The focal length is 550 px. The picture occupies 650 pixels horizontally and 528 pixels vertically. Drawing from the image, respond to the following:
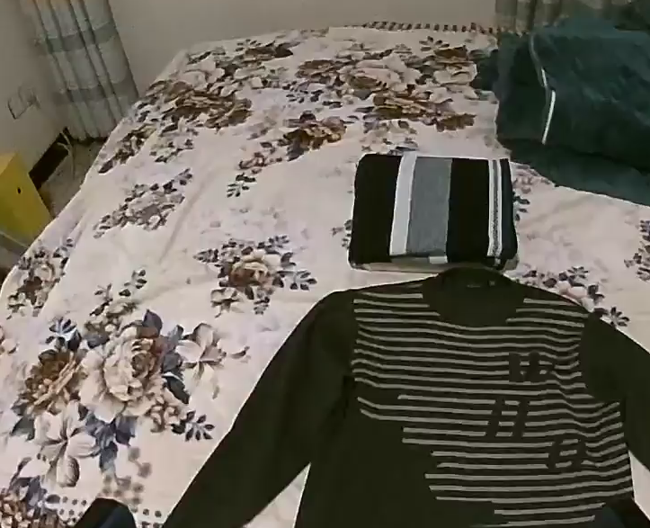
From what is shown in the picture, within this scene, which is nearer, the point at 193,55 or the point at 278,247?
the point at 278,247

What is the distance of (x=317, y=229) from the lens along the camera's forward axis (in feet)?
3.512

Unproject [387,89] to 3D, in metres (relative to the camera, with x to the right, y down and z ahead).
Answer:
(0.158, -0.460, 1.386)

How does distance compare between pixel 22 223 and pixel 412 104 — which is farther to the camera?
pixel 22 223

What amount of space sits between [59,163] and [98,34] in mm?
655

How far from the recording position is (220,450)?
2.503 ft

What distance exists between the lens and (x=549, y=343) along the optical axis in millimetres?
830

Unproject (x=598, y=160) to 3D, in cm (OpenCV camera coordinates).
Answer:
(57.4, -23.6, 105.7)

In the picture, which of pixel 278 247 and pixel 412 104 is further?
pixel 412 104

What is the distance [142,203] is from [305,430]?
69.2 cm

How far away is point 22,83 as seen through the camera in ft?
6.643

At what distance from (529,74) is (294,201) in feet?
1.995

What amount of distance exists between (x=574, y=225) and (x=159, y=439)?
85.9 centimetres

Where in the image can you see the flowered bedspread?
[143,306]

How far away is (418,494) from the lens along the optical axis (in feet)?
2.256

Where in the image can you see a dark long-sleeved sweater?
(474, 450)

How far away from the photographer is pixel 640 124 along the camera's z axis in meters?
1.002

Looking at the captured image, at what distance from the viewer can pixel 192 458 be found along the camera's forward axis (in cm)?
76.5

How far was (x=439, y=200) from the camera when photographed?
964 millimetres
